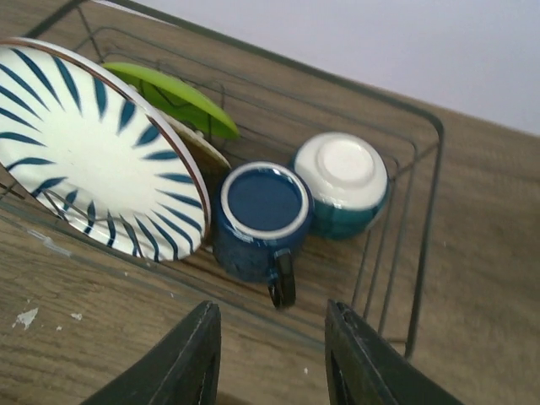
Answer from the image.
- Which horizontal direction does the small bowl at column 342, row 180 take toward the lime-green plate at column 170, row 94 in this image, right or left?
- Left.
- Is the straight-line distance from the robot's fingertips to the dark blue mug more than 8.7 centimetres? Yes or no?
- Yes.
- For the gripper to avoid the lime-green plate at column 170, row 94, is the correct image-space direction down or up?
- Down.
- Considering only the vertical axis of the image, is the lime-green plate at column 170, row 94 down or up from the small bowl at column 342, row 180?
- Up.
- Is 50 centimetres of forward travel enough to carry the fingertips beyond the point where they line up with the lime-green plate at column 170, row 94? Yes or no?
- Yes.
